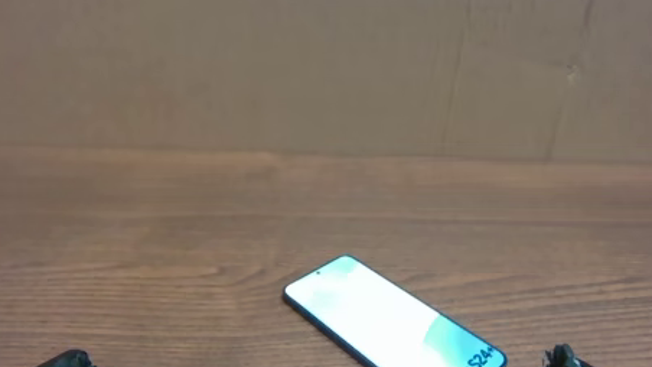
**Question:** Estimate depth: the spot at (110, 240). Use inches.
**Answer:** 17

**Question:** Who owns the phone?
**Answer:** Can't tell from the photo.

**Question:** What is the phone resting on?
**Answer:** The phone is lying on a brown wood-grain surface.

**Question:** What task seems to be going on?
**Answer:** The gripper may be about to pick up the phone, though it isn't touching it yet.

